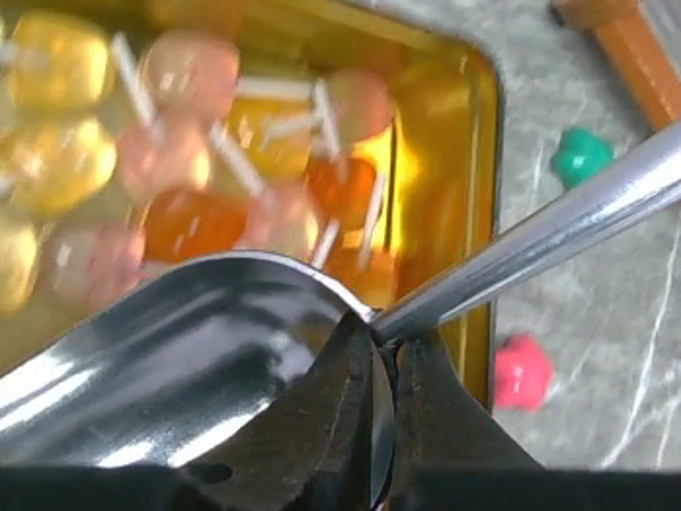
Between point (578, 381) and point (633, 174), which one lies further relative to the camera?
point (578, 381)

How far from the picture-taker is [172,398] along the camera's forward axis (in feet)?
0.485

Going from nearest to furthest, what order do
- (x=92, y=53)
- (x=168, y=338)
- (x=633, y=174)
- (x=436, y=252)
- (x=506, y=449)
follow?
(x=506, y=449), (x=633, y=174), (x=168, y=338), (x=92, y=53), (x=436, y=252)

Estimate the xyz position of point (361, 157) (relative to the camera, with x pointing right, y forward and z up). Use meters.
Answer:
(0.006, 0.206, 0.026)

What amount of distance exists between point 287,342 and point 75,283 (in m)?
0.057

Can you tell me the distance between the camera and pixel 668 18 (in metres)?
0.286

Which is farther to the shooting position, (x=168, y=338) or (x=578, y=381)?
(x=578, y=381)

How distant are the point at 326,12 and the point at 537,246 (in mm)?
86

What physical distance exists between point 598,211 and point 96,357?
0.310 feet

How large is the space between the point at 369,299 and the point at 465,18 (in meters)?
0.101

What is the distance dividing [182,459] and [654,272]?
20.1cm

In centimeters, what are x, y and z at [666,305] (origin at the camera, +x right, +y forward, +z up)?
(12.4, 28.1, -1.9)

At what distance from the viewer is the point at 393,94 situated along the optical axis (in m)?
0.207

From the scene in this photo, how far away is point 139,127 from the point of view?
7.17 inches

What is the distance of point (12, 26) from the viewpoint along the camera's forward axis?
6.73 inches

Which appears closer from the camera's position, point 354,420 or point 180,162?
point 354,420

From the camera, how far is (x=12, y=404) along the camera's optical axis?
14.8 centimetres

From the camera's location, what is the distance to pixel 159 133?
18.4 centimetres

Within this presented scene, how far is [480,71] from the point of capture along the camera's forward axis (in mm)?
180

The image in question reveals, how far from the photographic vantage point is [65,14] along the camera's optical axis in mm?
178

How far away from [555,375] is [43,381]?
0.166m

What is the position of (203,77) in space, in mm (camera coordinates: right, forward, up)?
(-33, 188, 43)

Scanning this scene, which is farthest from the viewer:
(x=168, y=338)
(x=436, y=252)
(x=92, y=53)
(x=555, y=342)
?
(x=555, y=342)
